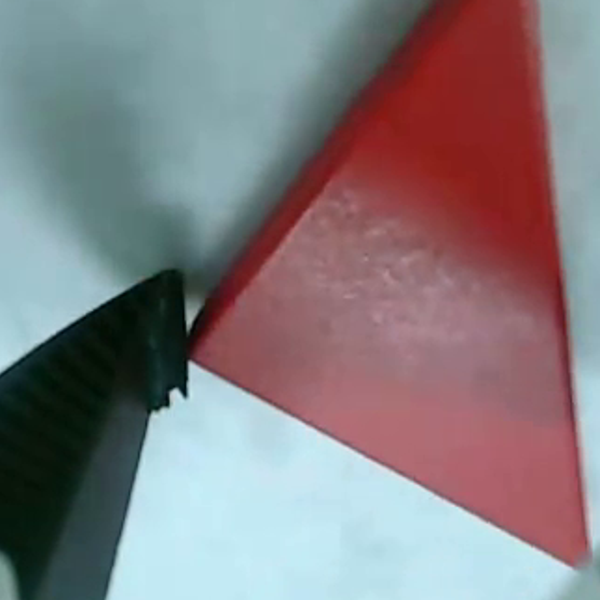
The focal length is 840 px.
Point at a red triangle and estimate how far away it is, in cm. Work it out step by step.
Pixel: (388, 310)
Endpoints: (232, 267), (553, 236)
Apparent size = sqrt((553 - 232)**2 + (267 - 236)**2) = 322 px
Physical size ~ 4.0 cm
Distance from the camera = focal length * physical size / apparent size = 840 * 4.0 / 322 = 10.4 cm
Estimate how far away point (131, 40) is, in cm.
9.9
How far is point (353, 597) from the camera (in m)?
0.145
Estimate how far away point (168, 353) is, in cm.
11.3
